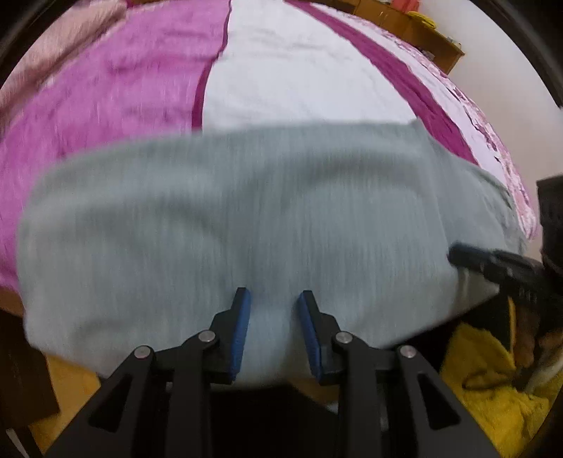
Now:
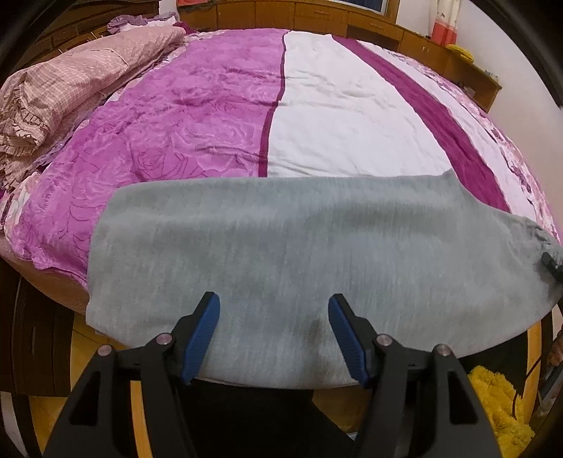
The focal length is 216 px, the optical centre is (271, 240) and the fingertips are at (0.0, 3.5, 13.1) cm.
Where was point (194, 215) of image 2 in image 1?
[116, 190]
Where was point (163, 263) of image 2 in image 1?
[89, 255]
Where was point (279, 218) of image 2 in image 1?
[217, 182]
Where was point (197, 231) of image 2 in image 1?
[120, 210]
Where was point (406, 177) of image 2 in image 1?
[370, 121]
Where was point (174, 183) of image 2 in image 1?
[95, 154]
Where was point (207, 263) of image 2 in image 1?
[137, 249]
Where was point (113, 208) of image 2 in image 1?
[34, 198]
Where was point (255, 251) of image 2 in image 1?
[192, 227]
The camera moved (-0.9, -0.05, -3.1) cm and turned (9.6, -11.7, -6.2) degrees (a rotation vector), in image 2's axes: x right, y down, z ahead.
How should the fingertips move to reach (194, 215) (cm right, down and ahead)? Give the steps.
Same point in image 1: (116, 190)
Lens distortion: too large to triangulate
Estimated depth ≈ 15.1 cm
Right of the camera ≈ -5.7 cm
Down from the camera ≈ -1.9 cm
From the fingertips = (right, down, depth) − fingertips = (-5.7, -1.9, 15.1) − (0.0, 3.5, 13.1) = (-5.7, -5.4, 2.0) cm
Between the fingers? no
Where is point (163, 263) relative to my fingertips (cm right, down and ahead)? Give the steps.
Same point in image 1: (89, 255)
Lens distortion: too large to triangulate
Estimated depth ≈ 13.7 cm
Right of the camera ≈ -7.6 cm
Down from the camera ≈ 1.6 cm
From the fingertips = (right, down, depth) − fingertips = (-7.6, 1.6, 13.7) − (0.0, 3.5, 13.1) = (-7.6, -1.9, 0.6) cm
Between the fingers? no
